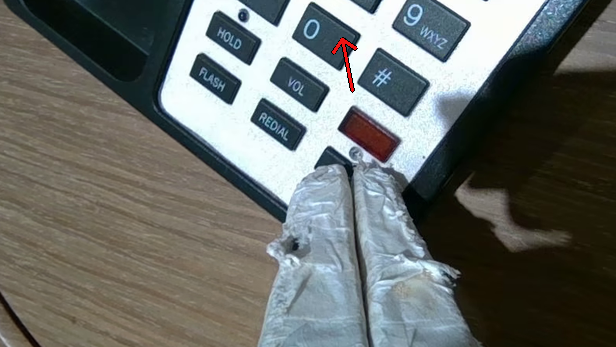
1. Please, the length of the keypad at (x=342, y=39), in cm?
The span of the keypad at (x=342, y=39) along its longest direction is 1.4 centimeters.
